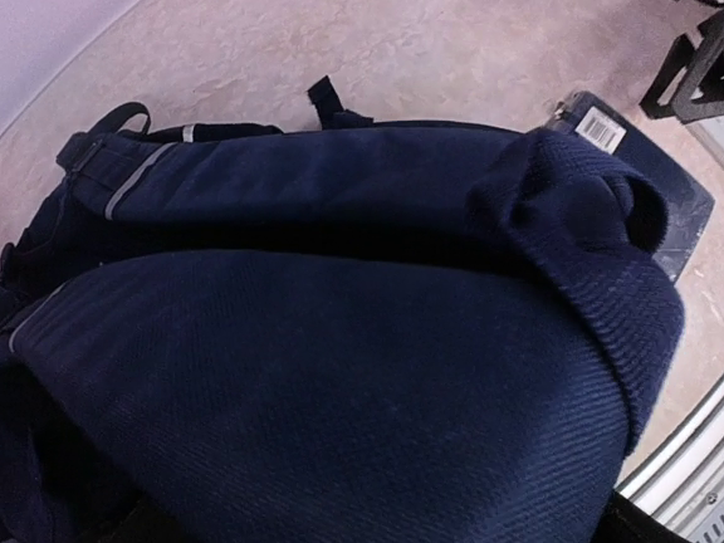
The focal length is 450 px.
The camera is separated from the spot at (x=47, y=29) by 0.393 m.
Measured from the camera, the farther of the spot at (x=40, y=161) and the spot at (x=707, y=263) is the spot at (x=40, y=161).
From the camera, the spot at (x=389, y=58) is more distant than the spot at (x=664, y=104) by 0.140 m.
